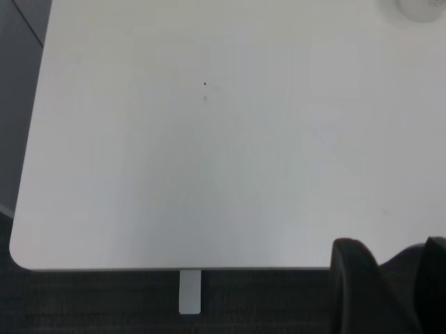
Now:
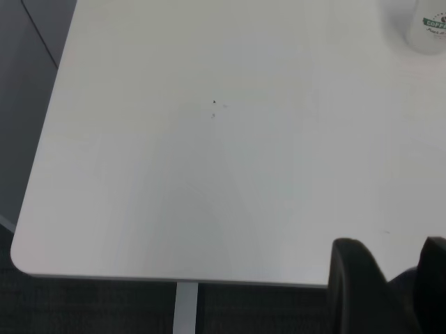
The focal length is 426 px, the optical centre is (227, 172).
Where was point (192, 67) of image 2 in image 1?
[181, 47]
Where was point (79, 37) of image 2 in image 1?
[62, 21]
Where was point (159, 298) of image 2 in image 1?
[162, 273]
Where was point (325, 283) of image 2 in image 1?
[327, 266]
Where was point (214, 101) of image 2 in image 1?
[205, 83]
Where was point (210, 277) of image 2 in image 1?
[211, 264]
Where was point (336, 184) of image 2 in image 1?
[334, 164]
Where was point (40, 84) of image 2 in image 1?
[25, 66]
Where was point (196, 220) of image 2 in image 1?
[194, 208]
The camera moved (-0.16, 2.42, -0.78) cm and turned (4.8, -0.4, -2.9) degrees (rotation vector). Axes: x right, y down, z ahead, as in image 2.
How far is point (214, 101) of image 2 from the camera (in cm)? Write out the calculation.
In image 1: (205, 83)
Lens distortion: small
Without the rotation = (205, 83) rotated by (-4.8, 0.4, 2.9) degrees = (212, 119)
Parallax in y = 119 − 101 = 18 px
Pixels from centre = 119 − 172 = -53 px
Depth = (focal length × move down − pixels from centre × move ahead) / parallax = (426 × 2.42 − (-53) × (-0.78)) / 18 = (1030.92 − 41.34) / 18 = 989.58 / 18 = 55.0 cm
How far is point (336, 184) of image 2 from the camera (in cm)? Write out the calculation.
In image 1: (334, 164)
Lens distortion: small
Without the rotation = (334, 164) rotated by (-4.8, 0.4, 2.9) degrees = (337, 205)
Parallax in y = 205 − 184 = 21 px
Pixels from centre = 205 − 172 = 33 px
Depth = (focal length × move down − pixels from centre × move ahead) / parallax = (426 × 2.42 − 33 × (-0.78)) / 21 = (1030.92 − (-25.74)) / 21 = 1056.66 / 21 = 50.3 cm
